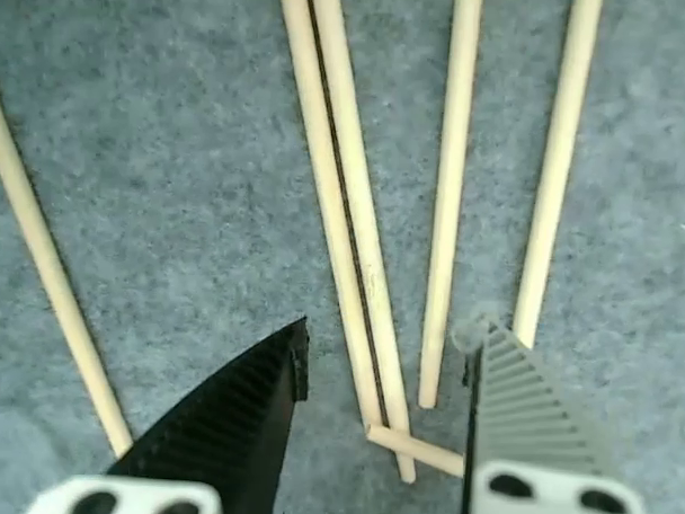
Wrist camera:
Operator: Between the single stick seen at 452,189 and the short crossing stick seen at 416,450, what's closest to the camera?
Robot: single stick
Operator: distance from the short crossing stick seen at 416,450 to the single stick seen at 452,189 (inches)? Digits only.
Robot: 2.9
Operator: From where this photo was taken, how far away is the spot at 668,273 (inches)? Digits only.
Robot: 4.8
